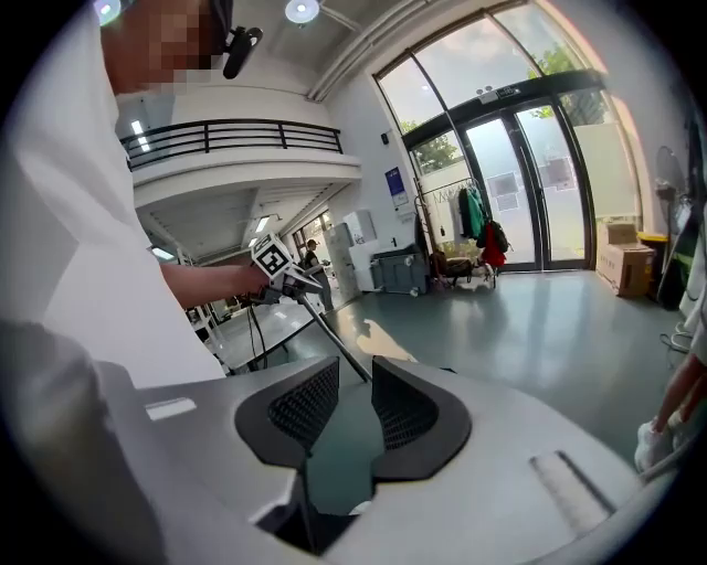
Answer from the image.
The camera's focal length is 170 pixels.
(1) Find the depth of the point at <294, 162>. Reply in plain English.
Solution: From where the picture was taken, the point at <294, 162> is about 2.27 meters away.
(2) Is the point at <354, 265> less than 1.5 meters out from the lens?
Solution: nope
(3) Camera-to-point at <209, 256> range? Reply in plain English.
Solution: The camera is separated from the point at <209, 256> by 4.44 meters.
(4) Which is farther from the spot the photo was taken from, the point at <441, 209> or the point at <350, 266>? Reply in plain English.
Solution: Of the two, the point at <441, 209> and the point at <350, 266>, the farther is the point at <350, 266>.
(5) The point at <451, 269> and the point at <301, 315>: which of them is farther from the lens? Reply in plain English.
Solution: From the camera's viewpoint, the farther of the point at <451, 269> and the point at <301, 315> is the point at <451, 269>.
